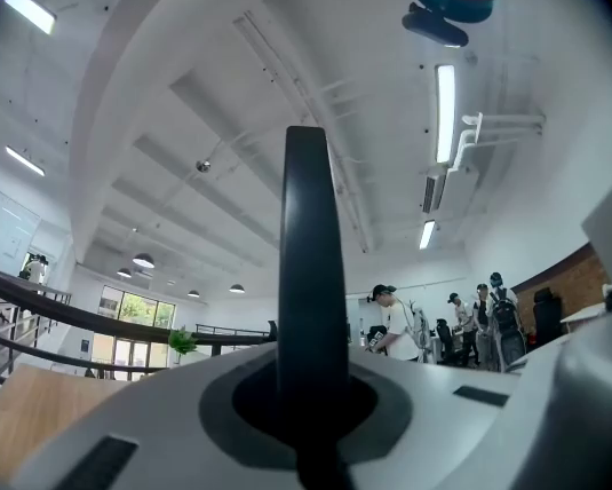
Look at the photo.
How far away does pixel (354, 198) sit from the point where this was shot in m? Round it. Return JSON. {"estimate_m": 3.1}
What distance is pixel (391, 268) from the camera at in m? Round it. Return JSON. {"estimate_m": 4.6}
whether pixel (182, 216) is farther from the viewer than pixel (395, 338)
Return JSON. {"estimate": true}
